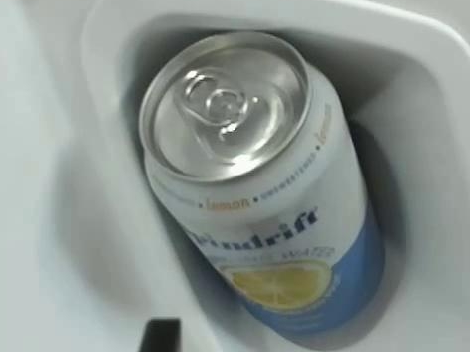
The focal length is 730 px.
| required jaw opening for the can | 6.7 cm. |
